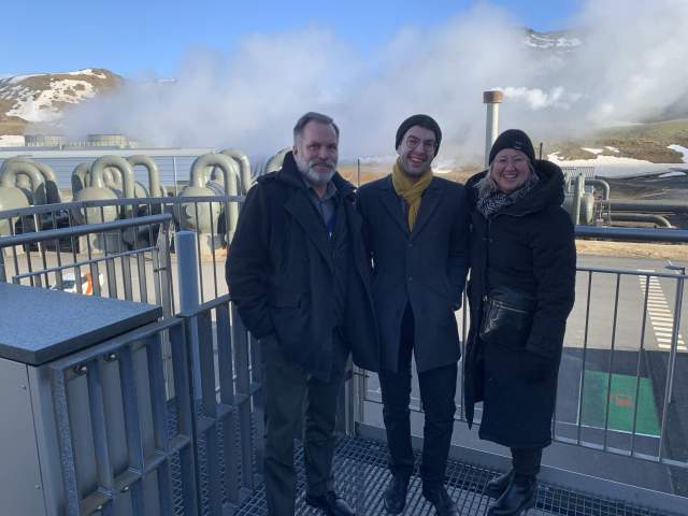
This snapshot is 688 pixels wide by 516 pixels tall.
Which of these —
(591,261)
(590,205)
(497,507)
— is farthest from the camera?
(590,205)

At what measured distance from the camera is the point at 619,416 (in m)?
5.16

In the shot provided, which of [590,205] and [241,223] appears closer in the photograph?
[241,223]

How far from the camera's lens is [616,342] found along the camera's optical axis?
23.4 feet

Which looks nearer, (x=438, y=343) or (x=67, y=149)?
(x=438, y=343)

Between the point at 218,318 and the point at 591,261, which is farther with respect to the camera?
the point at 591,261

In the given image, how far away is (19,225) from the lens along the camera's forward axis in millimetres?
13461

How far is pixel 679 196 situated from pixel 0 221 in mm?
35084

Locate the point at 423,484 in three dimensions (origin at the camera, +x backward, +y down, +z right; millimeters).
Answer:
(-2664, 1110, 387)

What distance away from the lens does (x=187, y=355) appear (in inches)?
76.7

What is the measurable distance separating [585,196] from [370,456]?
16.4 metres

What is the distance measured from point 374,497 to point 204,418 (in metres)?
1.06

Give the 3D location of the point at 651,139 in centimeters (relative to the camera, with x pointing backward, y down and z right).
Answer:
(-7069, -1546, 4008)

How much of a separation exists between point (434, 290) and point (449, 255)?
0.67 feet

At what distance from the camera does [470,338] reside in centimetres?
253

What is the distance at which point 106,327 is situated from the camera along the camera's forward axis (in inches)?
59.3

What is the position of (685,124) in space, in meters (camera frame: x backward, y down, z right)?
(-79.31, -19.54, 49.83)

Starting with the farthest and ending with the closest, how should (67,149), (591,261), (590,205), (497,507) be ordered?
1. (67,149)
2. (590,205)
3. (591,261)
4. (497,507)

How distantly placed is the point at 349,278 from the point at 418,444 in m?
1.40

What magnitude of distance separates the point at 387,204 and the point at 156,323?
1184mm

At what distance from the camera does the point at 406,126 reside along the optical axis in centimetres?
243

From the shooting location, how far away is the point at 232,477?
8.26 ft

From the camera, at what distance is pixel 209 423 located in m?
2.28
